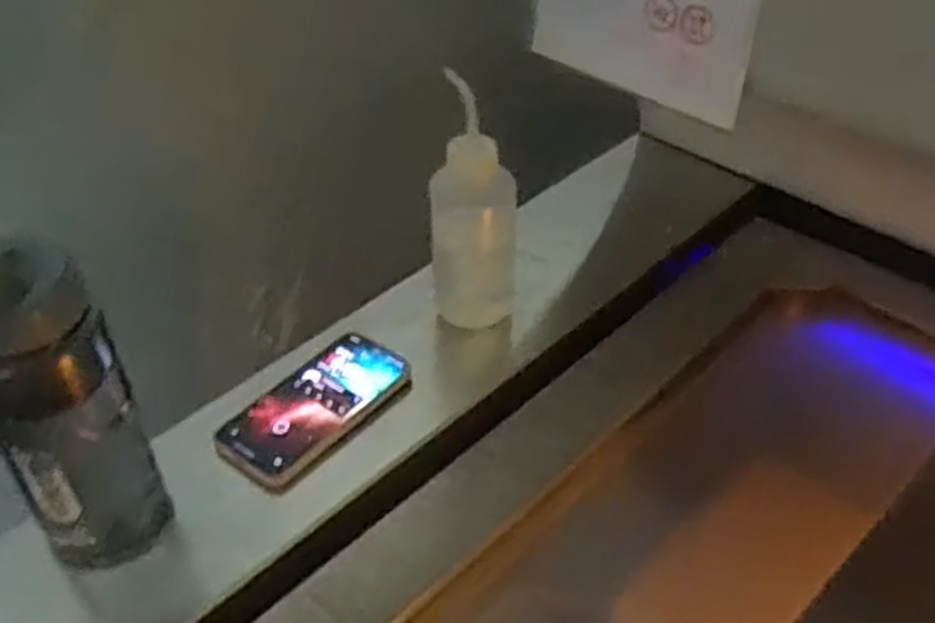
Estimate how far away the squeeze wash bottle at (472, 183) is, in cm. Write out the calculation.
Edge pixels: (457, 72), (457, 328)
Real size ≈ 21.7 cm
Size in the image = 328 − 72 = 256 px
Focal length ≈ 930 px
Depth = focal length × real size / size in the image = 930 × 21.7 / 256 = 78.8 cm
